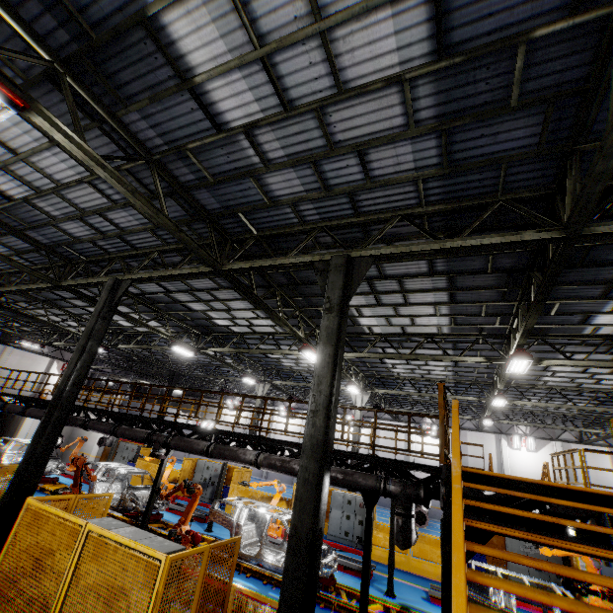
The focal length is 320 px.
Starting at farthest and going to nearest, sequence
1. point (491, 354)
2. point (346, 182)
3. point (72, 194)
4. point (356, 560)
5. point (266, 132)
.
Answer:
point (491, 354) → point (356, 560) → point (72, 194) → point (346, 182) → point (266, 132)

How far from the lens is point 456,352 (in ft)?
48.6

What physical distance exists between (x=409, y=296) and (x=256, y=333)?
29.0ft

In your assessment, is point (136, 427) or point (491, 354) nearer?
point (136, 427)

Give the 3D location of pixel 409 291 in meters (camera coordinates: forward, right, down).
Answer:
(10.21, 3.33, -0.49)

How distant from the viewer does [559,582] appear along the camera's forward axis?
41.8 ft

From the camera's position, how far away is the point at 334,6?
3.97m

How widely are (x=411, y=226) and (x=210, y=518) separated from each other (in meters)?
12.1

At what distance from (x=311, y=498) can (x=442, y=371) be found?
14.8m

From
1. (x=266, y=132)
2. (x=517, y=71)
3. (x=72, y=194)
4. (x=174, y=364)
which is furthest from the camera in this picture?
(x=174, y=364)

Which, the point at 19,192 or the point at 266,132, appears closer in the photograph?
the point at 266,132

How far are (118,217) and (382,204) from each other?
740cm

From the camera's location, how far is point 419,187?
6.27 metres

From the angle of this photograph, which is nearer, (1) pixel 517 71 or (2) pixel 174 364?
(1) pixel 517 71

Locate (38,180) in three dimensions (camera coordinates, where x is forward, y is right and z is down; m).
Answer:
(8.09, -6.91, -3.26)

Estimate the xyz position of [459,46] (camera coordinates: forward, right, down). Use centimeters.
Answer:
(414, 203, -344)

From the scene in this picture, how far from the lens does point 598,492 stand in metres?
4.17

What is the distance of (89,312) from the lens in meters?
18.2

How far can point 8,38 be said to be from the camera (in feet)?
16.3

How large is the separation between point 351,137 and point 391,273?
4717mm

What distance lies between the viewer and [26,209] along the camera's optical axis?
9466 mm

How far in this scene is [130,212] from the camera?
8746 mm

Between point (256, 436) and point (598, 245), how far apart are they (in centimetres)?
1090
